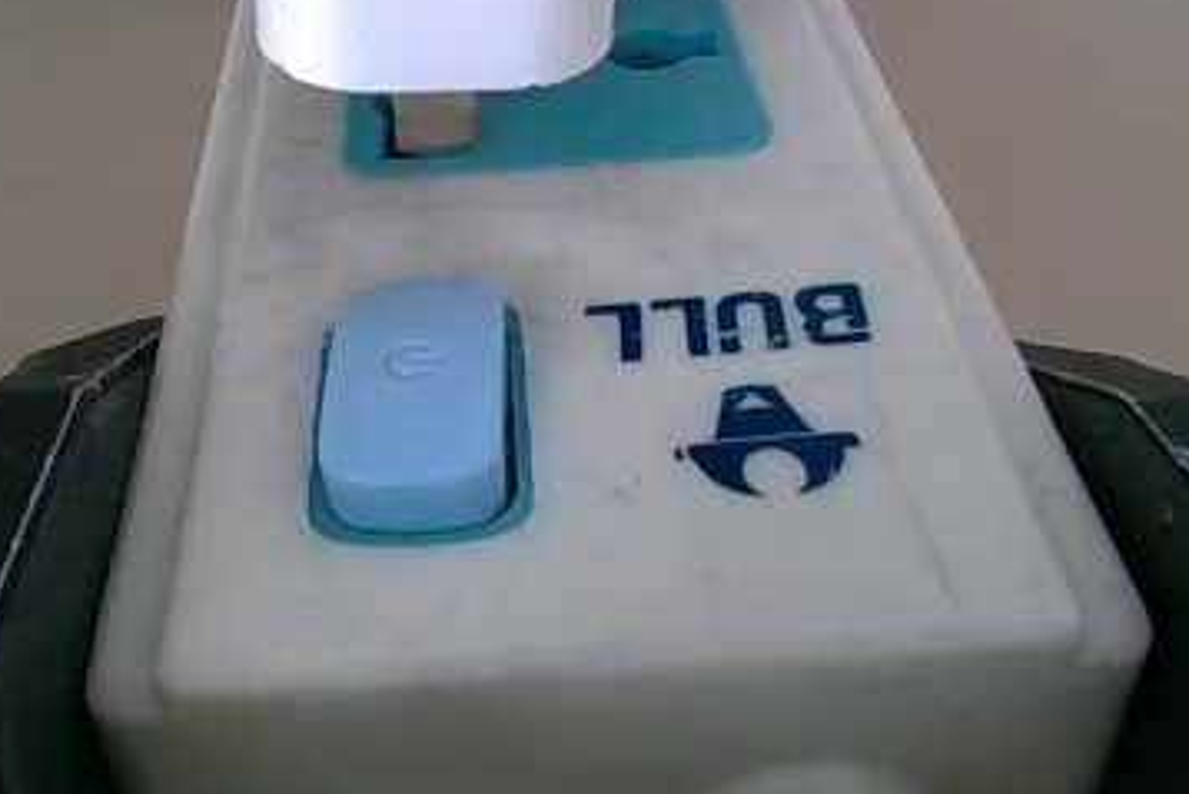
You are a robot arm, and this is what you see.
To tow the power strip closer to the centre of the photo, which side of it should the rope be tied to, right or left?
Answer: left
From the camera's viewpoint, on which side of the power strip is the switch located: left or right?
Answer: left
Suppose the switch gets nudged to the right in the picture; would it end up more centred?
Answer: yes
